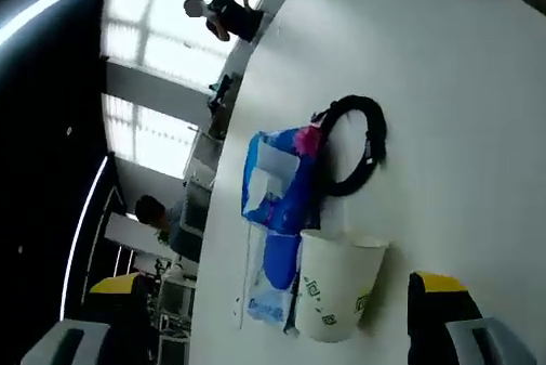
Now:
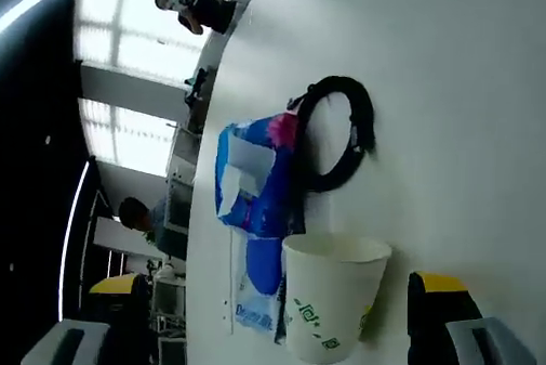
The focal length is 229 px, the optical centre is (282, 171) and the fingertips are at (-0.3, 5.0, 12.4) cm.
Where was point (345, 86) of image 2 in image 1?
[363, 104]
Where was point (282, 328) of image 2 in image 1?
[292, 319]
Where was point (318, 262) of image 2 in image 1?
[325, 243]
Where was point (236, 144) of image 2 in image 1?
[265, 150]
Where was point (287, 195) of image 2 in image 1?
[306, 198]
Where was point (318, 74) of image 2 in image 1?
[339, 92]
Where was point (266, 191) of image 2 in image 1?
[289, 193]
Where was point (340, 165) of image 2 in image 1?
[354, 174]
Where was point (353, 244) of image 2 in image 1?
[358, 238]
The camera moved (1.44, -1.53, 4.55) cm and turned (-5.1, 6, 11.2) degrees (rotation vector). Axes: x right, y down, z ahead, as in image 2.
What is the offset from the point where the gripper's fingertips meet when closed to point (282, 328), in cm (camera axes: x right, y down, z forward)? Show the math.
In image 1: (292, 319)
Lens distortion: too large to triangulate
Estimated depth ≈ 21.0 cm
Right of the camera ≈ 0.0 cm
Down from the camera ≈ 17.3 cm
From the fingertips = (right, down, depth) − fingertips = (0.0, 17.3, 21.0) − (-0.3, 5.0, 12.4) = (0.3, 12.3, 8.6) cm
Would the fingertips close on that exact spot? no
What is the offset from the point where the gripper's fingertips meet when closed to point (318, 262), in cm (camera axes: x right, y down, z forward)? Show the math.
In image 1: (325, 243)
Lens distortion: small
With the camera's turn undone = (325, 243) rotated by (5.1, -6, -11.2) degrees = (311, 213)
Parallax in y = 213 − 262 = -49 px
Pixels from centre = 213 − 171 = 42 px
Depth = (focal length × move down − pixels from centre × move ahead) / parallax = (229 × (-1.53) − 42 × 4.55) / (-49) = (-350.37 − 191.1) / (-49) = -541.47 / (-49) = 11.1 cm
Right of the camera ≈ 1.8 cm
Down from the camera ≈ 4.7 cm
From the fingertips = (right, down, depth) − fingertips = (1.8, 4.7, 11.1) − (-0.3, 5.0, 12.4) = (2.1, -0.3, -1.3) cm
Would the fingertips close on that exact spot? maybe
